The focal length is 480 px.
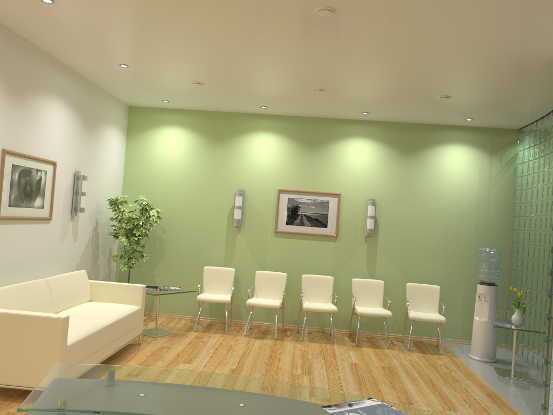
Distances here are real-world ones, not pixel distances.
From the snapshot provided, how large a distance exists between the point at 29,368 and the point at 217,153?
4.43 m

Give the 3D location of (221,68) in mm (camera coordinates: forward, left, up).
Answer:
(5436, 628, 1578)

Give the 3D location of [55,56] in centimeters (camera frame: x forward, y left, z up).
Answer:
(545, 251, 172)

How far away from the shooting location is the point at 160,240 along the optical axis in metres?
7.69

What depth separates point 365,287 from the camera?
7.28 m

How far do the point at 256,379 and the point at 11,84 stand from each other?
4.42 m

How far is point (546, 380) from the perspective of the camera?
4249mm

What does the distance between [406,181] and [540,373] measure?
10.4 ft

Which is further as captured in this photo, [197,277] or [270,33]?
[197,277]

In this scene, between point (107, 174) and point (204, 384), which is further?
point (107, 174)

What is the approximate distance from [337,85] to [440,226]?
3.01 m

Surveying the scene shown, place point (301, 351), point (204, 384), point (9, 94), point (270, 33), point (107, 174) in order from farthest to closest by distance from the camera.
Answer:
point (107, 174) → point (301, 351) → point (9, 94) → point (270, 33) → point (204, 384)

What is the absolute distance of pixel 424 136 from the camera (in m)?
7.48

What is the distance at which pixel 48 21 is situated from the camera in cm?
441

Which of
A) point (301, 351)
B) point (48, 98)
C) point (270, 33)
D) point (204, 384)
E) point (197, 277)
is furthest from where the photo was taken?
point (197, 277)

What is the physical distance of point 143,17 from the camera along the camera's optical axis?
415 cm

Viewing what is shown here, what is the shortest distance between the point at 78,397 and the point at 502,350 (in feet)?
23.4

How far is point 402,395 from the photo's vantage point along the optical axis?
486 centimetres

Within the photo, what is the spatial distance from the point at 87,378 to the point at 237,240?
609cm

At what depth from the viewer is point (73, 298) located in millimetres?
5489

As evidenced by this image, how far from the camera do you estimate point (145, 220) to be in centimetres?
718

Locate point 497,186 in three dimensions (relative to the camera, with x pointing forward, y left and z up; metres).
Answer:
(7.39, -3.41, 0.33)

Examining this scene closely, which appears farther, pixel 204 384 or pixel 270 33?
pixel 270 33
